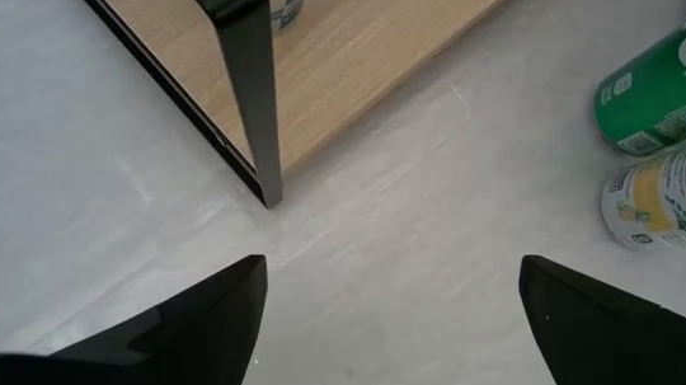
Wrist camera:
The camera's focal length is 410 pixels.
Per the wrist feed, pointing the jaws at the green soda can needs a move up.
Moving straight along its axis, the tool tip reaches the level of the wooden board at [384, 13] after 0.146 m.
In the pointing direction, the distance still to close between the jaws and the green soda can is 0.132 m.
